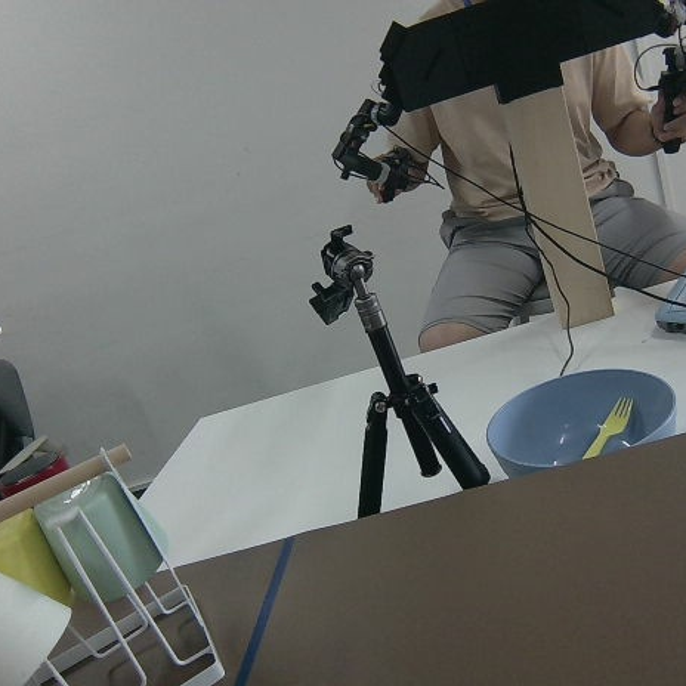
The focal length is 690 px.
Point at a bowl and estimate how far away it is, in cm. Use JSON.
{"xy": [544, 429], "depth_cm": 77.8}
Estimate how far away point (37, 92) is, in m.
2.24
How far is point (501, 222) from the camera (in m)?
1.57
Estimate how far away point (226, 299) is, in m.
2.52
